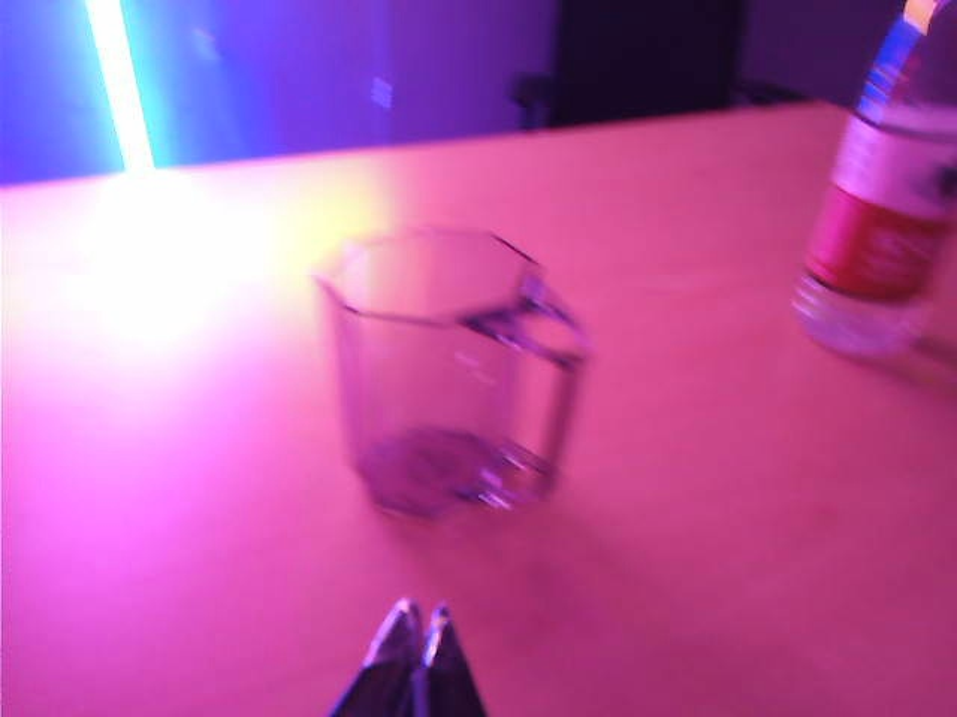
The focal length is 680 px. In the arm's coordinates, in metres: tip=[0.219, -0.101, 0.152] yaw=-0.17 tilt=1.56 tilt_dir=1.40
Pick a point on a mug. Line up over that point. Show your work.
Mug: at (449, 372)
Spot straight below the gripper: below the image
Error right in the image ≈ -0.007 m
Error up in the image ≈ 0.141 m
Image right, in the arm's axes = (cos(yaw), sin(yaw)) = (cos(-0.17), sin(-0.17)) = (0.986, -0.169)
Image up, in the arm's axes = (-sin(yaw), cos(yaw)) = (0.169, 0.986)
Move = error right × image right + error up × image up = -0.007 × (0.986, -0.169) + 0.141 × (0.169, 0.986) = (0.017, 0.140) m
Goal = tip + move = (0.219, -0.101) + (0.017, 0.140) = (0.236, 0.039) m
Distance to move = √(0.017² + 0.140²) = 0.141 m
Already lined up (within 0.02 m)? 0.141 ≥ 0.02, so no
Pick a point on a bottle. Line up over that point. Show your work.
Bottle: at (881, 226)
Spot straight below the gripper: below the image
Error right in the image ≈ 0.207 m
Error up in the image ≈ 0.278 m
Image right, in the arm's axes = (cos(yaw), sin(yaw)) = (cos(-0.17), sin(-0.17)) = (0.986, -0.169)
Image up, in the arm's axes = (-sin(yaw), cos(yaw)) = (0.169, 0.986)
Move = error right × image right + error up × image up = 0.207 × (0.986, -0.169) + 0.278 × (0.169, 0.986) = (0.251, 0.239) m
Goal = tip + move = (0.219, -0.101) + (0.251, 0.239) = (0.470, 0.138) m
Distance to move = √(0.251² + 0.239²) = 0.347 m
Already lined up (within 0.02 m)? 0.347 ≥ 0.02, so no
